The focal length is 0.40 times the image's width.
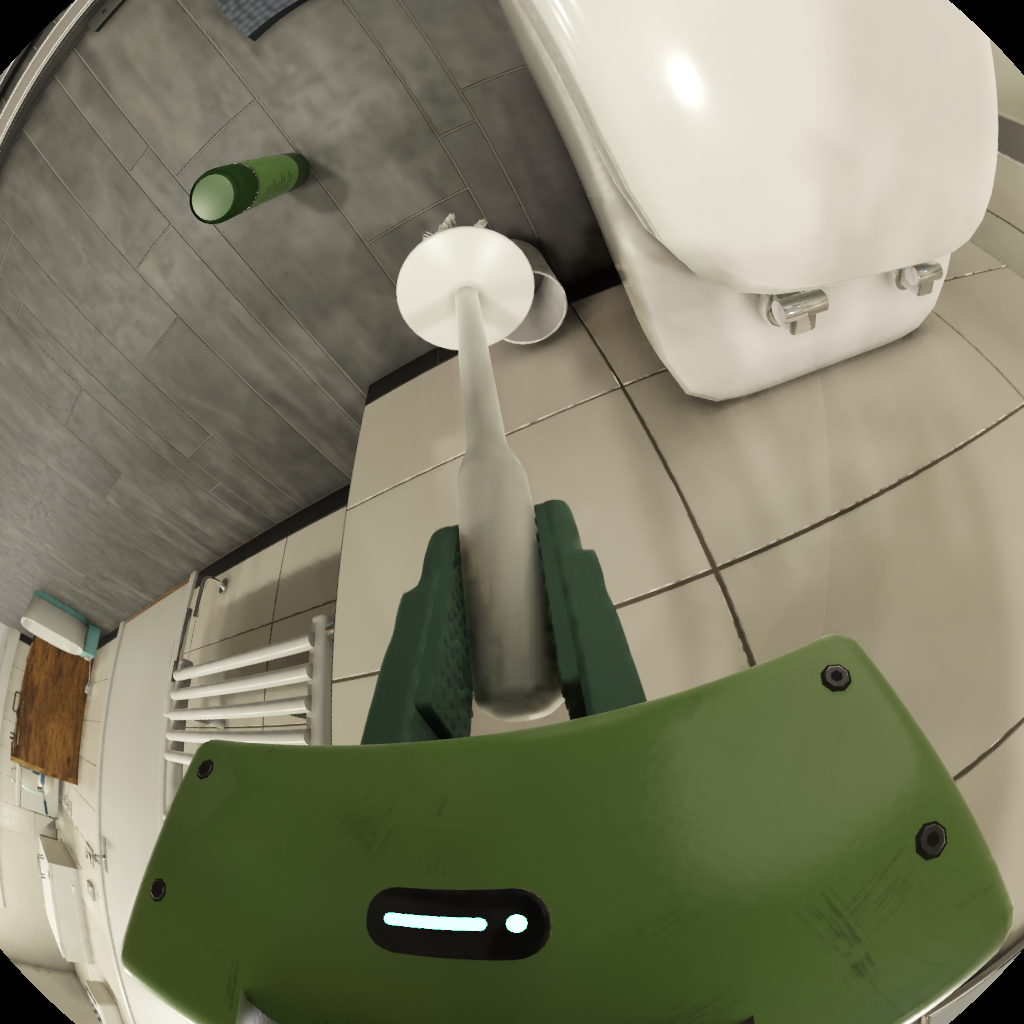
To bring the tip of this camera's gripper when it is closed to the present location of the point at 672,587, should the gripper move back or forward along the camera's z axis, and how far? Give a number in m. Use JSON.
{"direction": "forward", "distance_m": 0.102}

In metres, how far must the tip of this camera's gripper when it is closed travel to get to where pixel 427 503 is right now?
0.254

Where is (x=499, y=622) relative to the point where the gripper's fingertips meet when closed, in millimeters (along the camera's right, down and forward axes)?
(0, 23, -52)

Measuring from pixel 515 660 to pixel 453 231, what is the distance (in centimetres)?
24.0

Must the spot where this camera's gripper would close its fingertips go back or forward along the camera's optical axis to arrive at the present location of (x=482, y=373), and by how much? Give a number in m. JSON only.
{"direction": "forward", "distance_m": 0.019}

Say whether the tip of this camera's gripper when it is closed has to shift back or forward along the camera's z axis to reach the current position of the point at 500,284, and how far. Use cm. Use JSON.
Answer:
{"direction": "forward", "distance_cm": 9.0}

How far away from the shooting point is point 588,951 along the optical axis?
20 millimetres

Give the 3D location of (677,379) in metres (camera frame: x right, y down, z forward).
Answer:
(0.124, -0.099, 0.276)

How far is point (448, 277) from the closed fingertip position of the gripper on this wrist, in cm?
17.6

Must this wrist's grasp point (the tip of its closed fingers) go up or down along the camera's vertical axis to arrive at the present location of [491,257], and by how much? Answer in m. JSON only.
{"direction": "up", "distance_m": 0.164}

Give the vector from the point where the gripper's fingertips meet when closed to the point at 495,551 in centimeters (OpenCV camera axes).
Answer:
(-0.2, 0.7, -4.0)

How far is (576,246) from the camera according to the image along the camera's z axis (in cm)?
46.9

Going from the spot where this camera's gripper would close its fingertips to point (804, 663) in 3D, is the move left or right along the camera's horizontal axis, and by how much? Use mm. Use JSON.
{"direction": "right", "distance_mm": 39}

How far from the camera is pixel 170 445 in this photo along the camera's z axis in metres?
0.592

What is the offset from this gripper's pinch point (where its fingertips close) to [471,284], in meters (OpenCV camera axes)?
(-0.023, -0.149, 0.085)

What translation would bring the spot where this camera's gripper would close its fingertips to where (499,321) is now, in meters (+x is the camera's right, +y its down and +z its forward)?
(-0.006, -0.135, 0.114)

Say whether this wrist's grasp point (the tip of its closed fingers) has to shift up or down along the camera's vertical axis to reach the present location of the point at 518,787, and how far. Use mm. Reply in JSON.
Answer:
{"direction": "down", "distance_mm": 27}

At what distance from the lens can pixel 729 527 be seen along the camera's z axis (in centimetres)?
24.9
